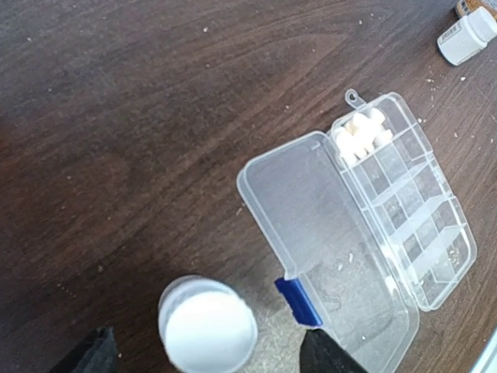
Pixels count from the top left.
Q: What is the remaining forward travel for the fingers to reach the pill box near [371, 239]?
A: Looks like 73 millimeters.
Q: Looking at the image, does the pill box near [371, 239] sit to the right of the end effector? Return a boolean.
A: true
